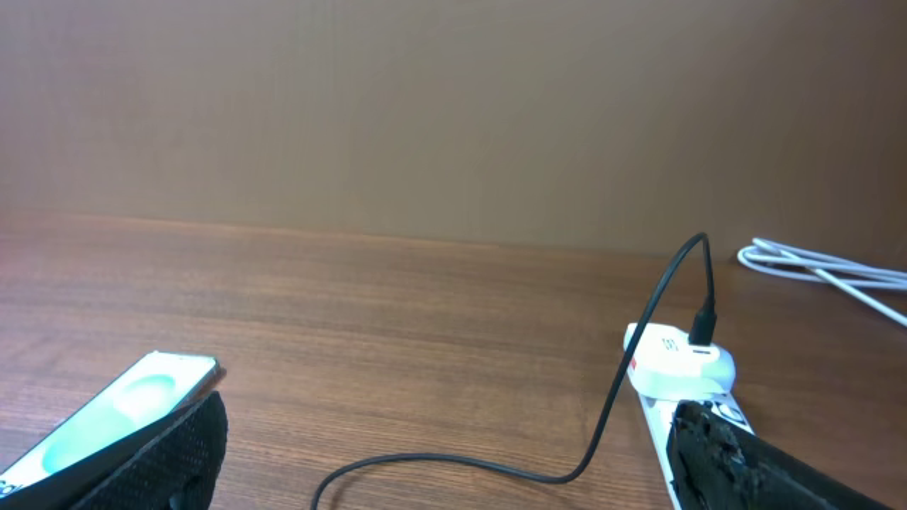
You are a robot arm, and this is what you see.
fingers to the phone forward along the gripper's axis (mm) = 218
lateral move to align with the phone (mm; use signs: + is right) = -227
